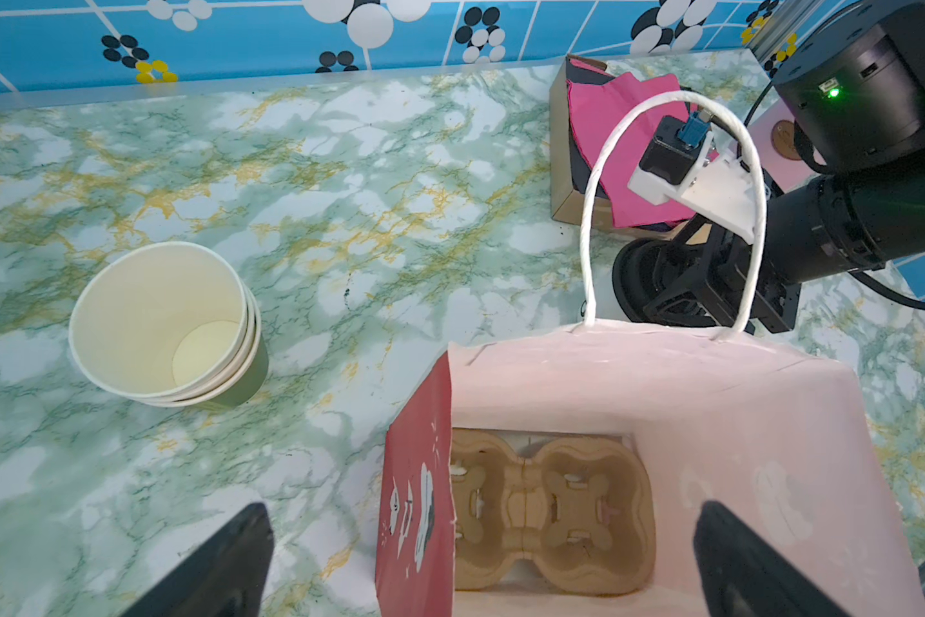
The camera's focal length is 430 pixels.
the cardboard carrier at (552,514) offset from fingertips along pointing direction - 17.7 centimeters
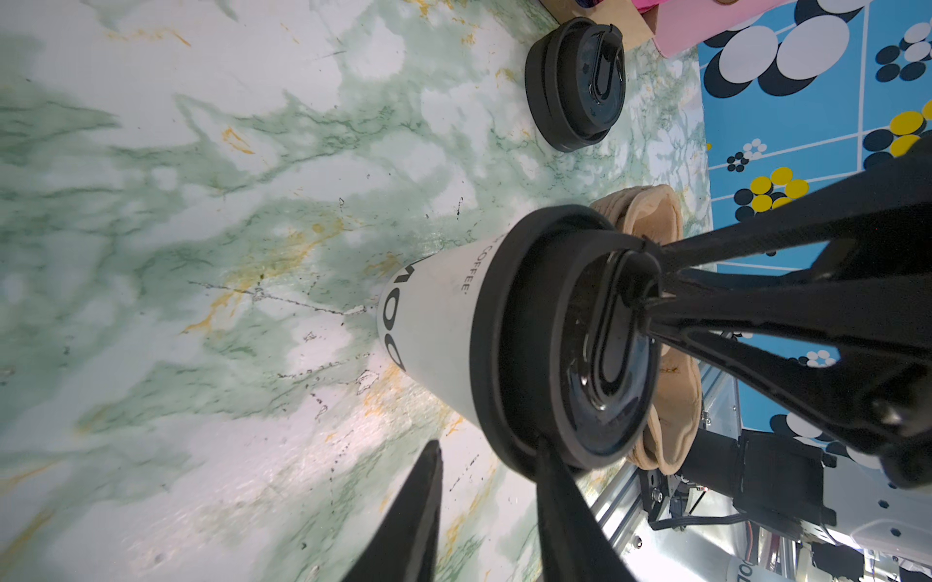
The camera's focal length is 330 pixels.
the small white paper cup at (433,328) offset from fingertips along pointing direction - 3.1 centimeters
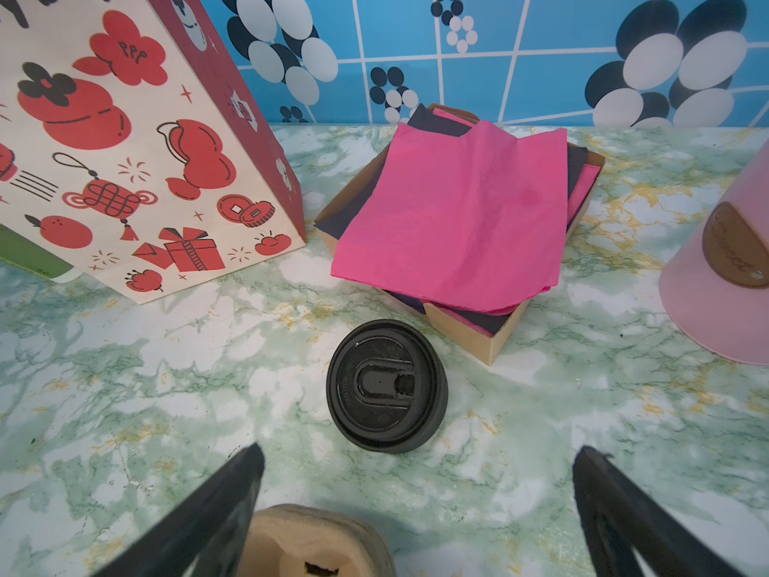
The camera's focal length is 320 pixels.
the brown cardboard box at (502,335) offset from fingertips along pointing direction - 14.2 centimeters
